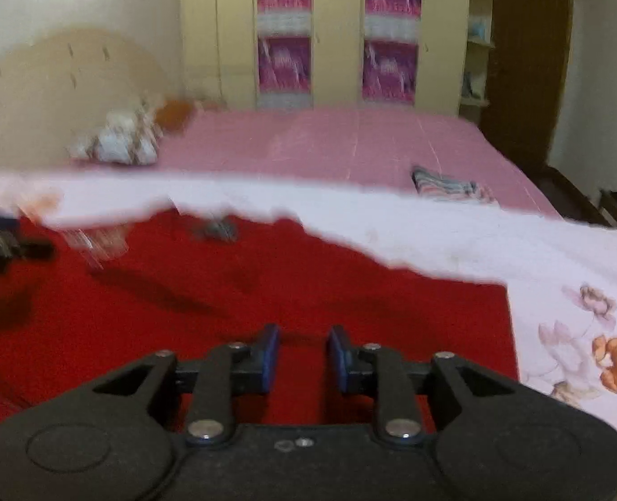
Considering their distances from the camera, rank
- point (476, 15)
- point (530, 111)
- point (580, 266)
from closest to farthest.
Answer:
point (580, 266), point (476, 15), point (530, 111)

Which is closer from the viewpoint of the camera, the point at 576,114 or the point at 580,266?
the point at 580,266

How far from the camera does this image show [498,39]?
2.061 meters

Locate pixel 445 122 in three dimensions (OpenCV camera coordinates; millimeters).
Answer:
(697, -659, 1523)

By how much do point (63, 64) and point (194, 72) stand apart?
129.6 cm

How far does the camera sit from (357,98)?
2.215 meters

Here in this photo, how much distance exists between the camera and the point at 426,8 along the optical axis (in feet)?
5.680

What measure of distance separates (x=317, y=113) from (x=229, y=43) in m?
1.128

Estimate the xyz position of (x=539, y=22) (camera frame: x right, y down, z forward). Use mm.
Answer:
(1976, -1979, 1849)

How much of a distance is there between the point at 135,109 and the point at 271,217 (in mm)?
1869

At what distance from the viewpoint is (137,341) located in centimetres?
14.3

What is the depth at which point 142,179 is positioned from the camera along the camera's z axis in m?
0.373

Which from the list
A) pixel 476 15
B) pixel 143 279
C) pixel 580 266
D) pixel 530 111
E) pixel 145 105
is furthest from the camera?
pixel 530 111

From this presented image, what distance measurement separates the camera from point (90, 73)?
48.67 inches

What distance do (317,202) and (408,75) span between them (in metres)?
2.220

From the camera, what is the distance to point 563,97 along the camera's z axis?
2.189 metres

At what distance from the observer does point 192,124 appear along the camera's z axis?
5.484 feet

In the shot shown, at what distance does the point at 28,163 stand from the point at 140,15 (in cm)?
121.5

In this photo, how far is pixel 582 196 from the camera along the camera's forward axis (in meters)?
2.149

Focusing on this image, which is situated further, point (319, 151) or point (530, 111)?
point (530, 111)

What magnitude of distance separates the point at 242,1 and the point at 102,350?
2529 millimetres

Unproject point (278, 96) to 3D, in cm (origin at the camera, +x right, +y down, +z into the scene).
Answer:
(-22.1, -113.5, 228.1)
